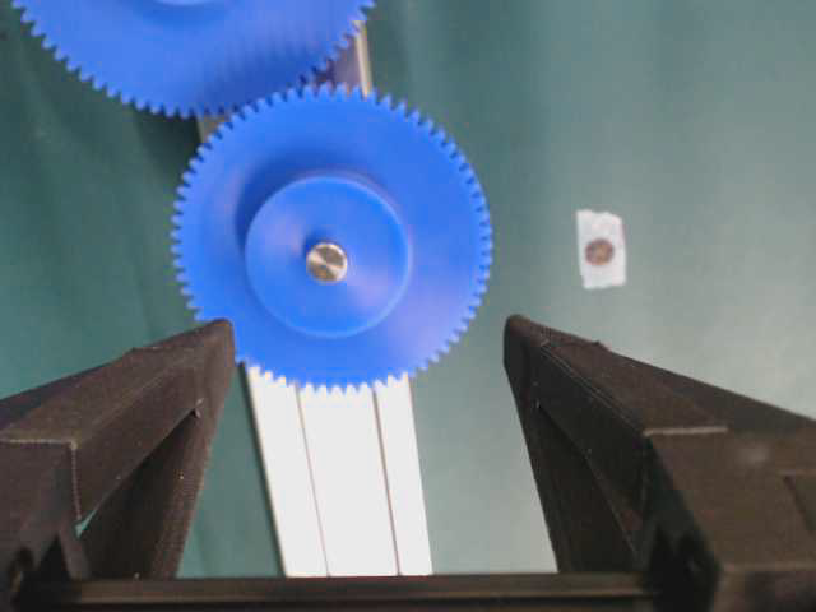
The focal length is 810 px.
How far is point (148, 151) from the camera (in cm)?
32.5
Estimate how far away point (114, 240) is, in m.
0.34
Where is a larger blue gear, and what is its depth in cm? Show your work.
Location: (327, 165)
Opposite edges: (309, 88), (354, 385)
Span in pixels = √((354 − 309)² + (385 − 88)²) = 300 px
Real span ≈ 7.8 cm
Depth = focal length × real span / span in pixels = 810 × 7.8 / 300 = 21.1 cm
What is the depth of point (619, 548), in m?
0.12
